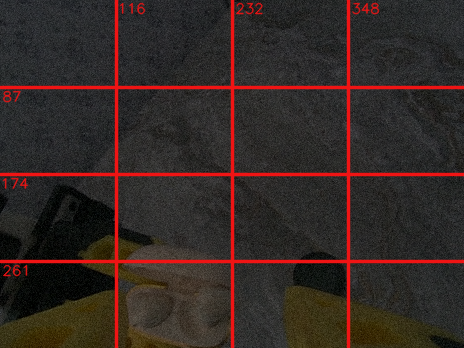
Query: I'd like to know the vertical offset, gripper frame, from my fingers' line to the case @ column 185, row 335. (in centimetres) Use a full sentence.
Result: Relative to where the jaws point in the wrist view, the case @ column 185, row 335 is 4.4 cm down.
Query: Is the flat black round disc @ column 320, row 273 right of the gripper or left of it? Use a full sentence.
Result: In this image, the flat black round disc @ column 320, row 273 sits on the gripper's right.
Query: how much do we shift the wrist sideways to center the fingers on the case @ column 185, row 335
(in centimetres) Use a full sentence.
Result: The left/right gap between the gripper fingers and the case @ column 185, row 335 measures 0.8 cm left.
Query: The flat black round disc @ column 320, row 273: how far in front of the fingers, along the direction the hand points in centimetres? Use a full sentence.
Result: The remaining forward travel before the fingers are even with the flat black round disc @ column 320, row 273 is 16.6 cm.
